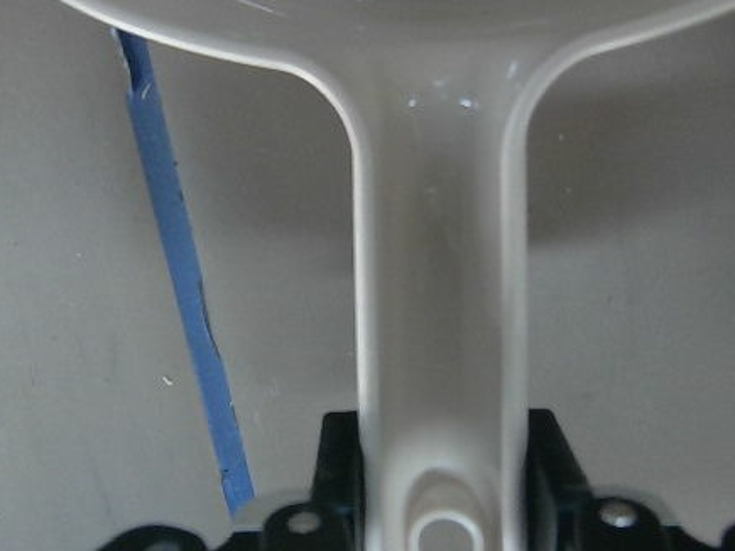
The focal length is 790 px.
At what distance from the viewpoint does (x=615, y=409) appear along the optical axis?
0.24 meters

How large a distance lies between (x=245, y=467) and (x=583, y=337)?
0.12 meters

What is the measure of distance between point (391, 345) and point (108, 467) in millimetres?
158

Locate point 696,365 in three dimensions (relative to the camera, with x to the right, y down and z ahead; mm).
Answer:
(97, 27, 230)

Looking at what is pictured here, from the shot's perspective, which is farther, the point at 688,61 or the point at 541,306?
the point at 541,306

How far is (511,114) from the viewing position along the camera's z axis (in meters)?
0.15

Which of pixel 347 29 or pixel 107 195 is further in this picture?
pixel 107 195

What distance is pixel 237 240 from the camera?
0.24 meters

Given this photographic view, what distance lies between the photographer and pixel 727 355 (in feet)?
0.75

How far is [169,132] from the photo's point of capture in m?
0.23

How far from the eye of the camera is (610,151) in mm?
213

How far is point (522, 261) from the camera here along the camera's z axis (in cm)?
15.3

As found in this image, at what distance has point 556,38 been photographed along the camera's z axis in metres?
0.15

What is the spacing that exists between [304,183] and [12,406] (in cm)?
13.0

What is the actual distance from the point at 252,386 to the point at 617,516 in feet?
0.53

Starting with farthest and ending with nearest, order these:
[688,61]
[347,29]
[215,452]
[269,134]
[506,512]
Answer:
[215,452] > [269,134] > [688,61] > [347,29] > [506,512]

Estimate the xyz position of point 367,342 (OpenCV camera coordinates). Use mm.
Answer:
(0, 13, 154)

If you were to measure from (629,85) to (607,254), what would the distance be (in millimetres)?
47

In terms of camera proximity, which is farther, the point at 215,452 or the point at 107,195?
the point at 215,452

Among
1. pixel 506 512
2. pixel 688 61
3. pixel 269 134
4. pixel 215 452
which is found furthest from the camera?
pixel 215 452

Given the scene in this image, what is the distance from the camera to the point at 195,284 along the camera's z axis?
244mm

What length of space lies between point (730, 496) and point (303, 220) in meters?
0.16

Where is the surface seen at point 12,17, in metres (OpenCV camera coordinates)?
(-0.099, -0.072, 0.223)
